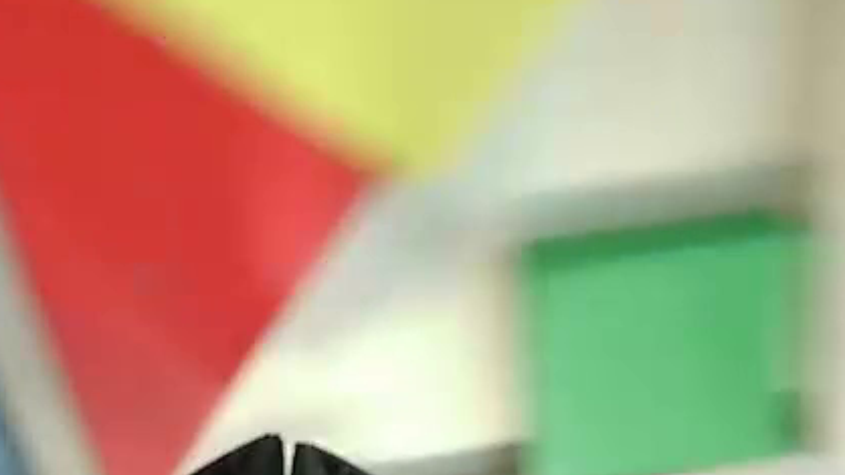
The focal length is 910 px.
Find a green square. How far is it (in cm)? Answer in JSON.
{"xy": [662, 334], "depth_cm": 11.9}
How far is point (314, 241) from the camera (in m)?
0.116
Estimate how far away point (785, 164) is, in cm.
11.5
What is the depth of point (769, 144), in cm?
11.4
